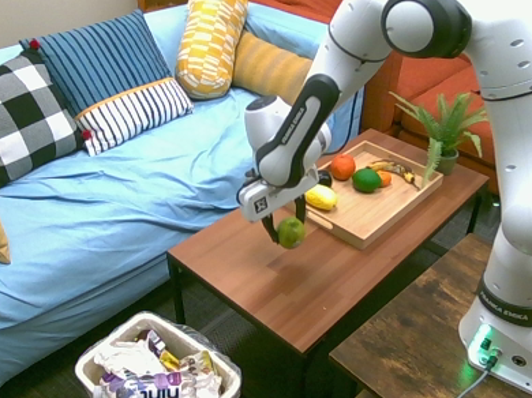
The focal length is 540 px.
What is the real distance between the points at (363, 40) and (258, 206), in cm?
45.5
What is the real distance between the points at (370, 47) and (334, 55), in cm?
6.2
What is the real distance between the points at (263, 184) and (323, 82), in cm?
33.5
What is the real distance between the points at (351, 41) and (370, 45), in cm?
3.1
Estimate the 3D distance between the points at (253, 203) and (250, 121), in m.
0.182
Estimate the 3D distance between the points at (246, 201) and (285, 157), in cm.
20.2
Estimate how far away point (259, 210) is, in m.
1.185
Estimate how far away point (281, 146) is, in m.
0.989
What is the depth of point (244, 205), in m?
1.166
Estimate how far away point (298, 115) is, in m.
0.945
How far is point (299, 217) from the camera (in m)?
1.280
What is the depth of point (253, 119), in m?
1.087
